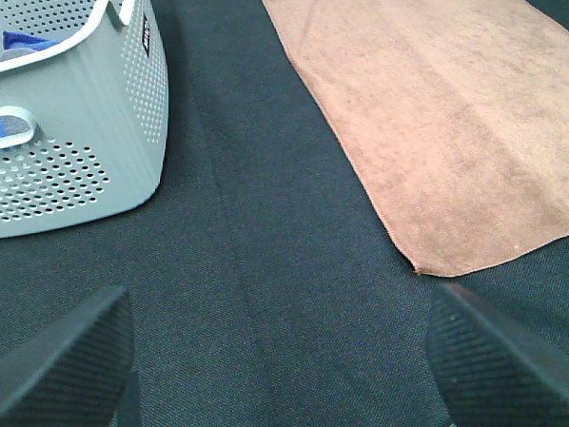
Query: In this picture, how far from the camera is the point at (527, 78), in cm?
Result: About 53.9 centimetres
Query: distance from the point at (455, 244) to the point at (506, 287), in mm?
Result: About 53 millimetres
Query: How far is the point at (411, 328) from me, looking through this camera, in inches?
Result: About 14.6 inches
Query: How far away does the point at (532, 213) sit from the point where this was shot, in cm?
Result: About 42.5 centimetres
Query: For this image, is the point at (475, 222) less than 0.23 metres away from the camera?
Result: No
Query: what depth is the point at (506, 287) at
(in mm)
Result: About 385 millimetres
